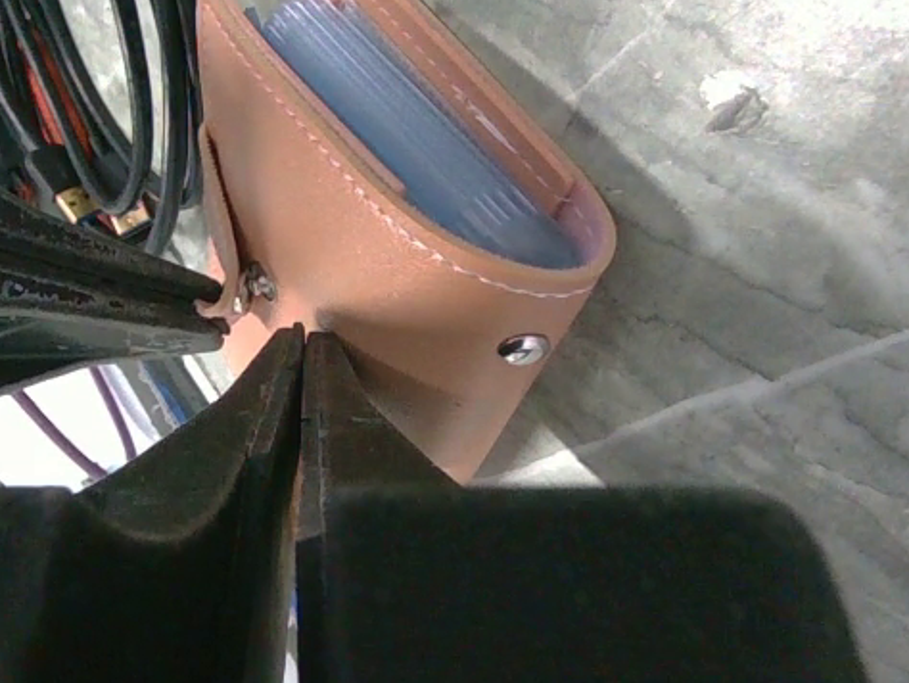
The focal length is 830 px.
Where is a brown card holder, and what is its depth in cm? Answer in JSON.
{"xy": [336, 259], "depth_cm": 12.5}
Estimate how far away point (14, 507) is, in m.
0.033
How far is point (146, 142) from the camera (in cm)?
22.1
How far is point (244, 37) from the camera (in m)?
0.126
